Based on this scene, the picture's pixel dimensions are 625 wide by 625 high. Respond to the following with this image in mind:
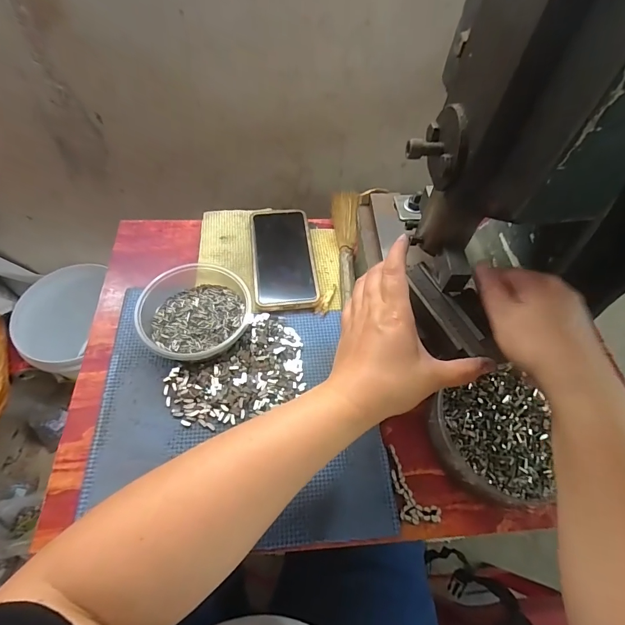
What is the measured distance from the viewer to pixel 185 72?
1.771ft

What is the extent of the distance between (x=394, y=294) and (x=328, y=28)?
38.8 centimetres

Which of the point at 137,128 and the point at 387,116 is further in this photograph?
the point at 137,128

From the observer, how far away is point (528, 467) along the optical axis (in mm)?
346

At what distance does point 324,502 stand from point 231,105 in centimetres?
56.0

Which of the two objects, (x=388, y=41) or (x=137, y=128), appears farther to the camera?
(x=137, y=128)

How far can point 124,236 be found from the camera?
491 millimetres

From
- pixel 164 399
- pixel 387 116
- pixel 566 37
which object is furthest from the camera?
pixel 387 116

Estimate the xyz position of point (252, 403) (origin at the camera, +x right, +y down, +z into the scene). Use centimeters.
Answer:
(-6.1, 9.2, 37.4)

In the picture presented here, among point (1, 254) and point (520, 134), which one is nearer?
point (520, 134)

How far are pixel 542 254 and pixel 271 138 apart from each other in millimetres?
445

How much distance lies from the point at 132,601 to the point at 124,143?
671 mm

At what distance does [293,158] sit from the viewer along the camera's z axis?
618 millimetres

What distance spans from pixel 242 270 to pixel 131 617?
0.345m

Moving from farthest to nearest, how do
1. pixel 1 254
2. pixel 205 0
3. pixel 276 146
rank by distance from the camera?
pixel 1 254, pixel 276 146, pixel 205 0

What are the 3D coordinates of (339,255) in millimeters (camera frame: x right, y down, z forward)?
(35, -75, 489)

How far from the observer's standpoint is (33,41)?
523 mm

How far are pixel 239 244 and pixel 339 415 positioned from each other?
0.303m

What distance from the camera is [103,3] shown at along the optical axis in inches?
18.37

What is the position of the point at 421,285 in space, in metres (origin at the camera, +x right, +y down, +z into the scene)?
(0.097, -0.024, 0.333)

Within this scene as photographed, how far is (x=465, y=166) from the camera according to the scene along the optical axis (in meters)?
0.249

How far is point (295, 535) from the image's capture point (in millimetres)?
322

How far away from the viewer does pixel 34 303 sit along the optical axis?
89.3 cm
